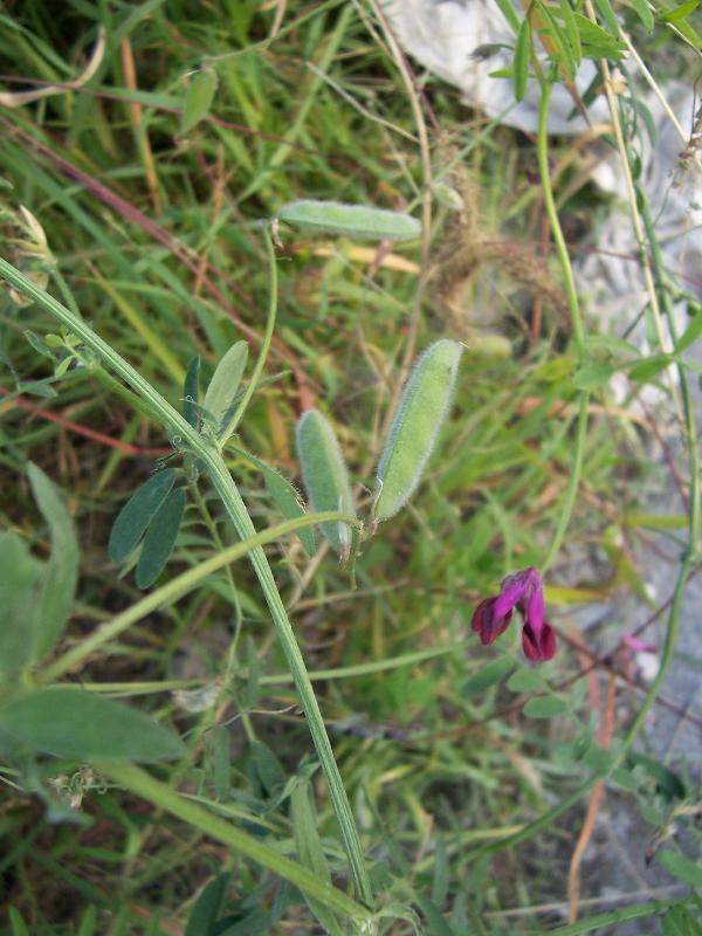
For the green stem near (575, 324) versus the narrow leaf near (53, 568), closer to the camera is the narrow leaf.
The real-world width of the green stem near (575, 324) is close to 0.2 centimetres.
